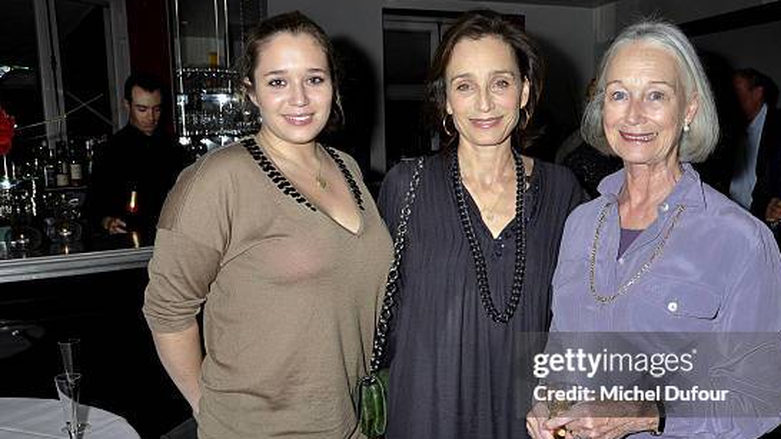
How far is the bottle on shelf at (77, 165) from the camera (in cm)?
610.0
